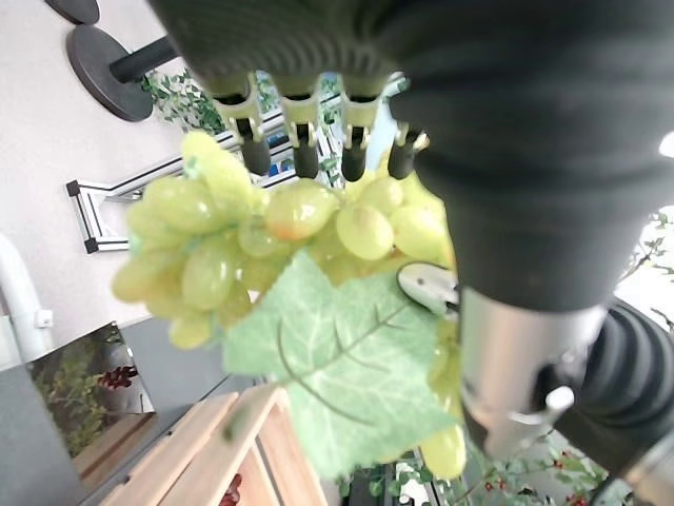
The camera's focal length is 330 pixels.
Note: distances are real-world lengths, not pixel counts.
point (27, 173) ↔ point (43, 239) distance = 0.180 m
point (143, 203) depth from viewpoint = 0.147 m
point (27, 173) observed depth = 0.819 m
